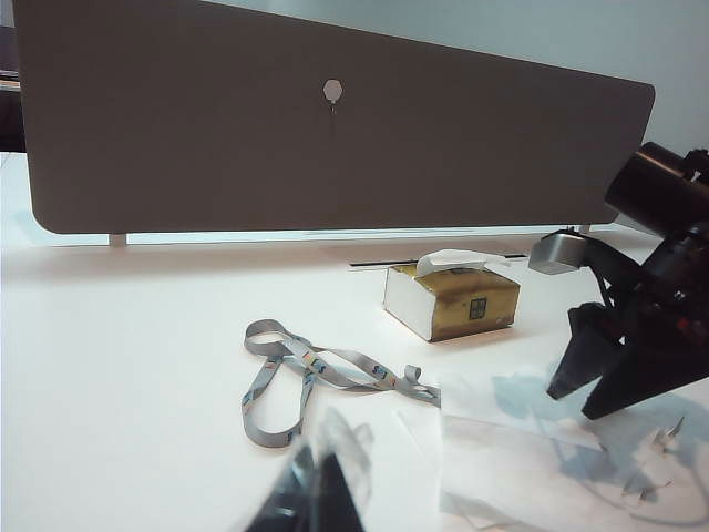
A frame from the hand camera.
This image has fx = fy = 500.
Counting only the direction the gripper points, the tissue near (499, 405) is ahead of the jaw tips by 28.1 centimetres.
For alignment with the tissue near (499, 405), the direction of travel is right.
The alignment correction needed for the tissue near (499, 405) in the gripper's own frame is 13.1 centimetres to the right and 25.7 centimetres down.
